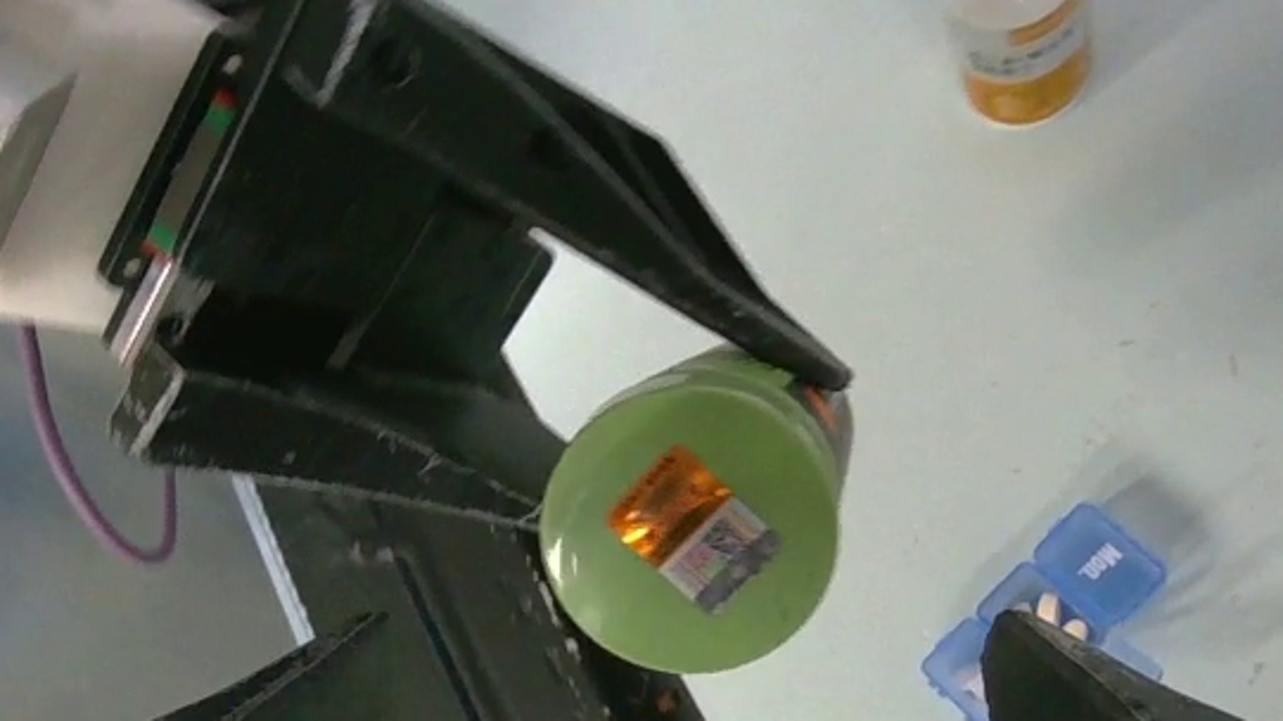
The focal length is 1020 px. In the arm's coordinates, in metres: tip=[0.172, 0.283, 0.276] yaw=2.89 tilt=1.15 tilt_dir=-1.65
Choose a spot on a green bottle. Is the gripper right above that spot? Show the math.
Green bottle: at (691, 506)
Spot straight below the gripper: (744, 641)
Error right in the image ≈ -0.005 m
Error up in the image ≈ 0.022 m
Image right, in the arm's axes = (cos(yaw), sin(yaw)) = (cos(2.89), sin(2.89)) = (-0.969, 0.249)
Image up, in the arm's axes = (-sin(yaw), cos(yaw)) = (-0.249, -0.969)
Move = error right · image right + error up · image up = -0.005 · (-0.969, 0.249) + 0.022 · (-0.249, -0.969) = (-0.001, -0.023) m
New position = tip + move = (0.172, 0.283) + (-0.001, -0.023) = (0.171, 0.260) m
Distance to move = √((-0.001)² + (-0.023)²) = 0.023 m
Lined up (within 0.02 m)? 0.023 ≥ 0.02, so no
